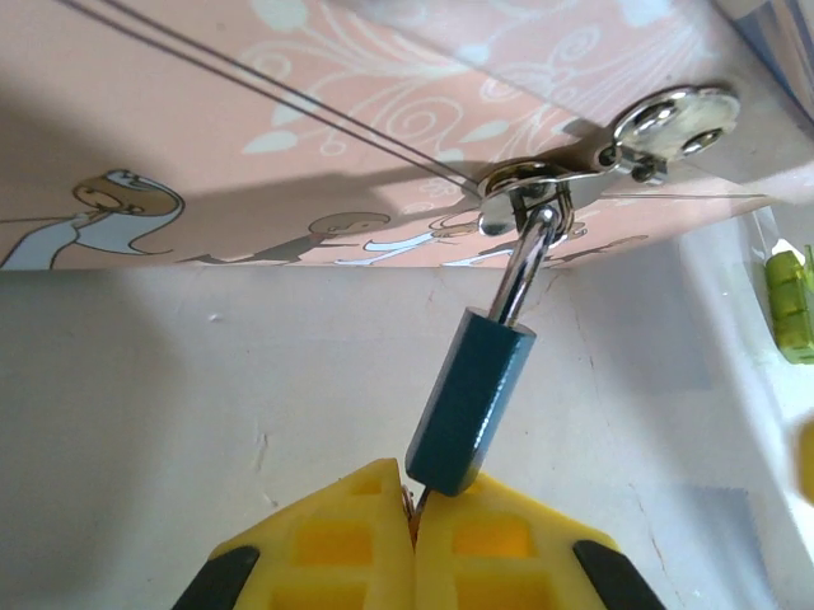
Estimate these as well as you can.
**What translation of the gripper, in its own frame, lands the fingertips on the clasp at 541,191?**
right: 18 mm; up: 55 mm; forward: 6 mm

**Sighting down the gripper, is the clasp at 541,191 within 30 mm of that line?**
no

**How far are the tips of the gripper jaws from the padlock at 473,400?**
around 34 mm

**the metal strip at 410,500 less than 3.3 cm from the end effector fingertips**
yes

